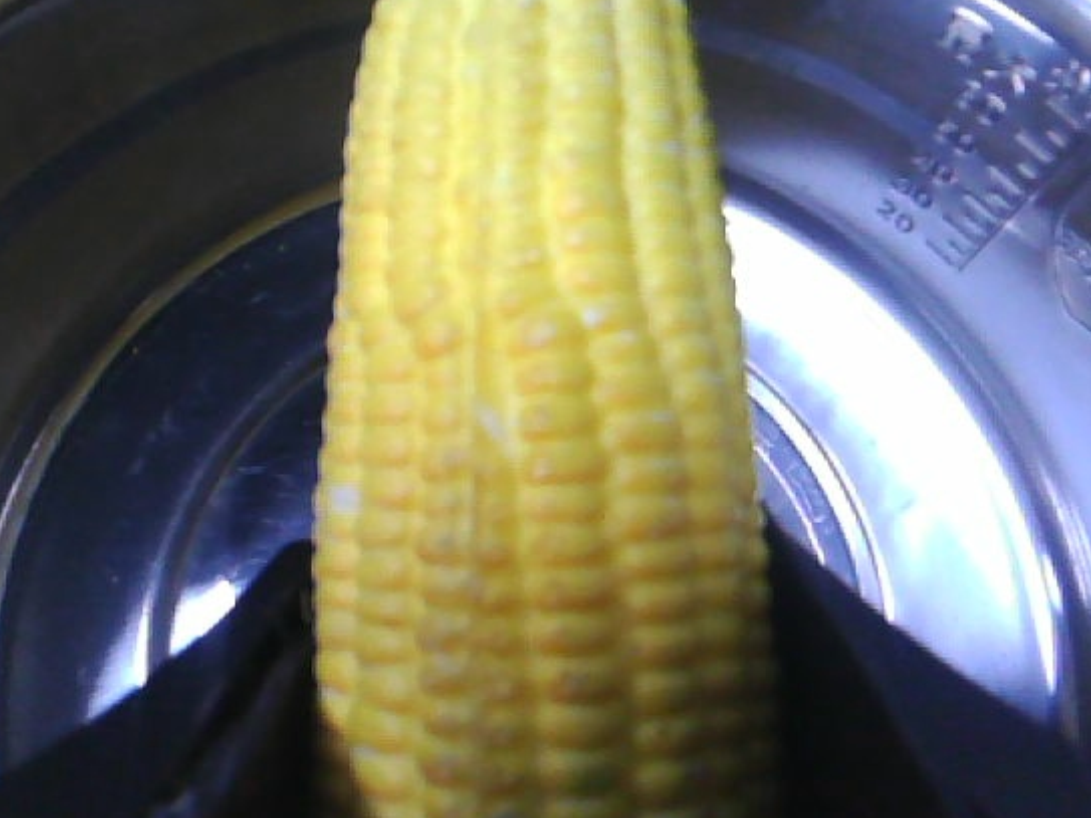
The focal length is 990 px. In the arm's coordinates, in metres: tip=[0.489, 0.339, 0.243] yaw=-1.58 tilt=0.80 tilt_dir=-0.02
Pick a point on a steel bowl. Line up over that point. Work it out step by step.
Steel bowl: pixel (945, 402)
Where the gripper would land: (543, 609)
Error right in the picture ≈ 0.071 m
Error up in the picture ≈ 0.042 m
Picture right, in the arm's axes = (cos(yaw), sin(yaw)) = (cos(-1.58), sin(-1.58)) = (-0.009, -1.000)
Picture up, in the arm's axes = (-sin(yaw), cos(yaw)) = (1.000, -0.009)
Move = error right × picture right + error up × picture up = 0.071 × (-0.009, -1.000) + 0.042 × (1.000, -0.009) = (0.041, -0.071) m
Target = tip + move = (0.489, 0.339) + (0.041, -0.071) = (0.530, 0.268) m
Distance to move = √(0.041² + (-0.071)²) = 0.082 m
Lined up before moving (within 0.02 m)? 0.082 ≥ 0.02, so no
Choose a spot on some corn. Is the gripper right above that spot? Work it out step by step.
Corn: pixel (535, 423)
Where the gripper would land: (543, 609)
Error right in the picture ≈ -0.001 m
Error up in the picture ≈ 0.009 m
Picture right, in the arm's axes = (cos(yaw), sin(yaw)) = (cos(-1.58), sin(-1.58)) = (-0.009, -1.000)
Picture up, in the arm's axes = (-sin(yaw), cos(yaw)) = (1.000, -0.009)
Move = error right × picture right + error up × picture up = -0.001 × (-0.009, -1.000) + 0.009 × (1.000, -0.009) = (0.009, 0.001) m
Target = tip + move = (0.489, 0.339) + (0.009, 0.001) = (0.498, 0.340) m
Distance to move = √(0.009² + 0.001²) = 0.009 m
Lined up (within 0.02 m)? 0.009 < 0.02, so yes
